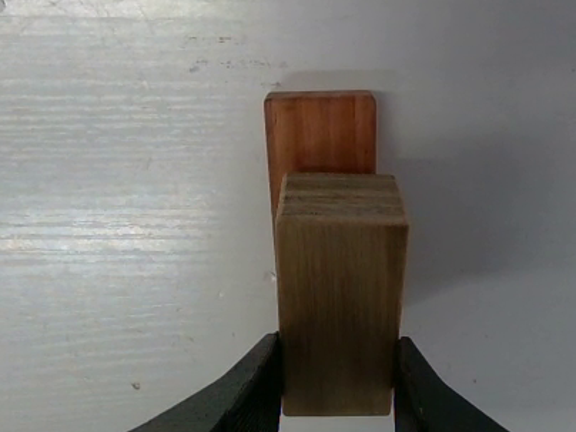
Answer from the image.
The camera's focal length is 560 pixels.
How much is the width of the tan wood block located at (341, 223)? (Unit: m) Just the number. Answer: 0.029
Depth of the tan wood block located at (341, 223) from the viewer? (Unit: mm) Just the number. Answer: 122
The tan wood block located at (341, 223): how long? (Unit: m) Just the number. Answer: 0.063
